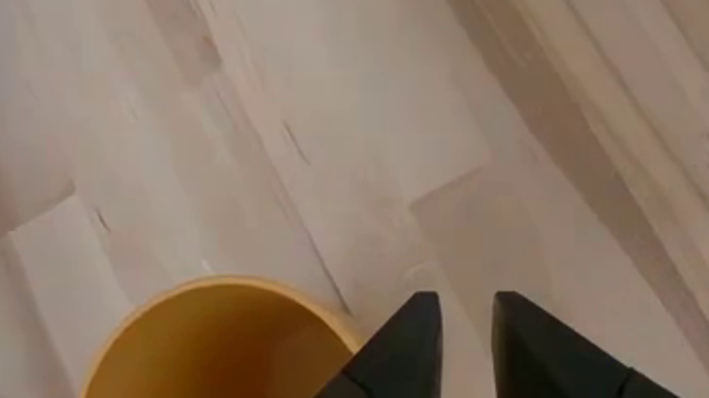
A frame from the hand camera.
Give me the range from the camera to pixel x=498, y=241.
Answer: 11.5 inches
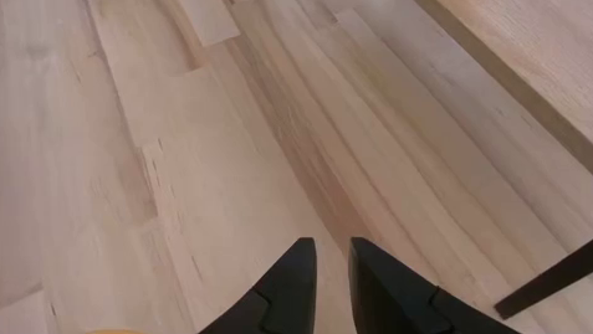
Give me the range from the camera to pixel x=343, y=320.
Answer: 10.7 inches
